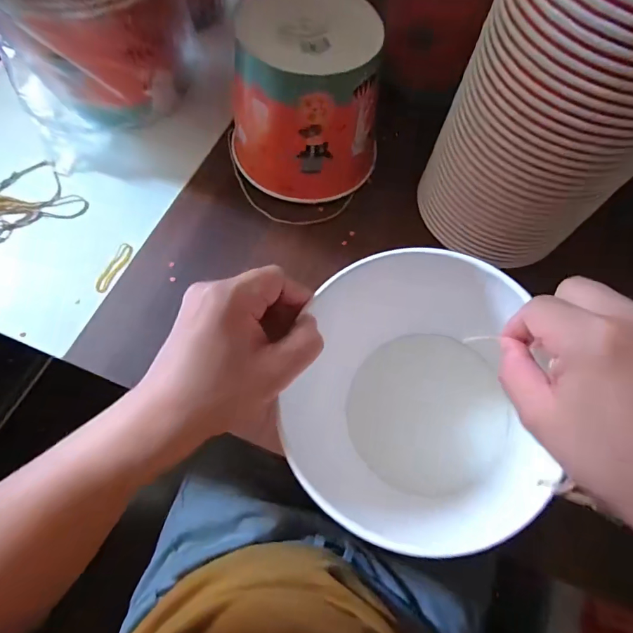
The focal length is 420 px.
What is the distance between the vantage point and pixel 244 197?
0.446 metres

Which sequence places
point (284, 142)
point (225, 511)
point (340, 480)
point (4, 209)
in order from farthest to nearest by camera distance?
point (225, 511) > point (4, 209) > point (284, 142) > point (340, 480)

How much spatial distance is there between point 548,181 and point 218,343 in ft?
1.027

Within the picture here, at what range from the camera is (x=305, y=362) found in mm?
243

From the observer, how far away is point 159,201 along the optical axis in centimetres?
48.1

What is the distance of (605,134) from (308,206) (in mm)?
271

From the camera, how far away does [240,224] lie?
0.440m

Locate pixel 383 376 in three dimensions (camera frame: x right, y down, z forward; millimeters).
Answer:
(57, 51, 349)

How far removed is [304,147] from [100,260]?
23.2 cm

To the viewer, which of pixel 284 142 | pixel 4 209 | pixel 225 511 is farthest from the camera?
pixel 225 511

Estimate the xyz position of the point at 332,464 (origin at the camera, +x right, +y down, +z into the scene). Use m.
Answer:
(0.014, 0.119, 0.337)

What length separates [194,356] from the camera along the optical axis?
0.728 feet

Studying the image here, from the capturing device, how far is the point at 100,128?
447 mm

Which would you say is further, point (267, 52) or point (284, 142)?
point (284, 142)

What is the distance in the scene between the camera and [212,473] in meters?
0.553

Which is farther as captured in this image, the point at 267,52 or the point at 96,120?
the point at 96,120

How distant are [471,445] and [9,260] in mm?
449

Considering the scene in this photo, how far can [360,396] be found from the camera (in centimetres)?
34.9

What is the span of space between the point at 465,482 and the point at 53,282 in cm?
40.5

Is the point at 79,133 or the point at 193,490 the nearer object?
the point at 79,133

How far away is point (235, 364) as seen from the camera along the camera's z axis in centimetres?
22.2

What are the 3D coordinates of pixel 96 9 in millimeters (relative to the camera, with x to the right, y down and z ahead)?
(-184, -258, 357)

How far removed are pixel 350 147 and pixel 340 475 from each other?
0.296 meters
